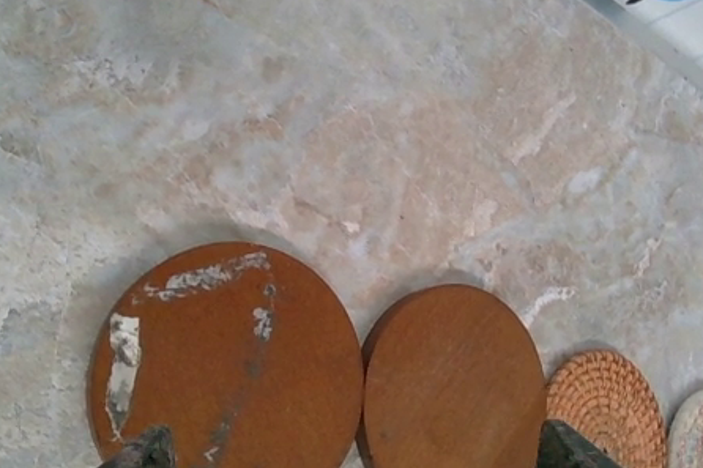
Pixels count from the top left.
<question>Suppose the arm on whichever side of the frame is closer handles the scuffed dark coaster @ x=226, y=385. Is that the right-side arm?
A. no
B. yes</question>
<answer>A</answer>
<question>If the arm reached for the image centre instead of the woven coaster @ x=612, y=408, which way would it be off from the woven coaster @ x=612, y=408, right or left?
A. left
B. right</question>
<answer>A</answer>
<question>Would tapping the scuffed dark coaster @ x=226, y=385 from the left move it closer to the middle of the image?
A. no
B. yes</question>
<answer>B</answer>
<question>To centre the woven coaster @ x=612, y=408 by trimming the frame, which side should I trim, right or left?
A. right
B. left</question>
<answer>B</answer>
